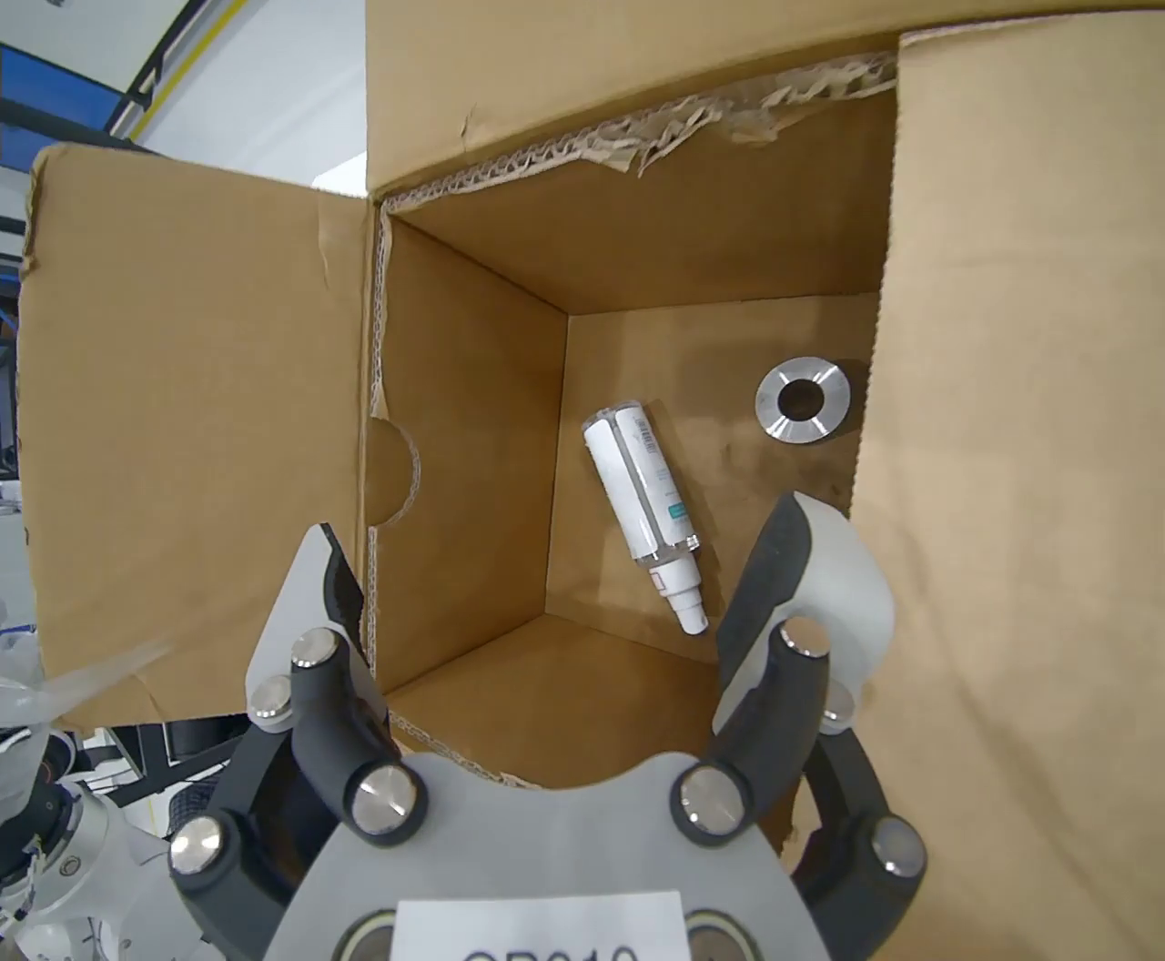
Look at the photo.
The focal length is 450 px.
Question: Width across the white bottle at pixel (x=644, y=499), please. Reply in plain English.
Answer: 3.8 cm

Question: Can you estimate how long the white bottle at pixel (x=644, y=499) is? Reply in plain English.
Answer: I make the white bottle at pixel (x=644, y=499) about 13.9 cm.

Question: At what distance from the camera does the white bottle at pixel (x=644, y=499) appear? Reply in plain English.
Answer: Close to 25.3 cm.

